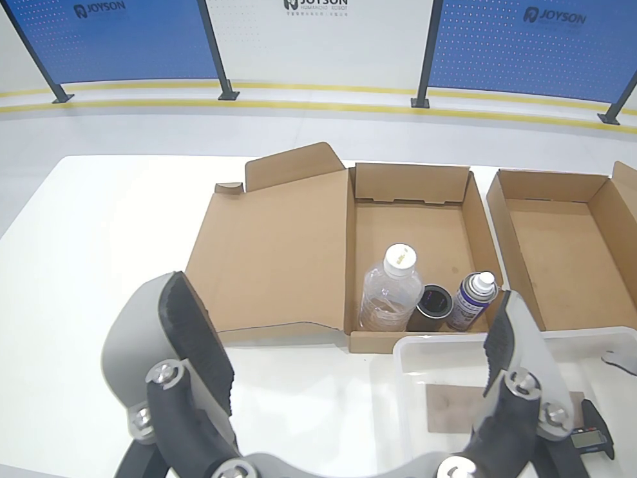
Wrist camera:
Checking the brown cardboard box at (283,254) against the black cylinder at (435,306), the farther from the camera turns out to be the brown cardboard box.
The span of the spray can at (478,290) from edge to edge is 4 centimetres.
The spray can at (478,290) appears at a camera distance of 37 centimetres.
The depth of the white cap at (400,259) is 30 centimetres.
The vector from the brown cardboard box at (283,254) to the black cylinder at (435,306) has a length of 24 centimetres.
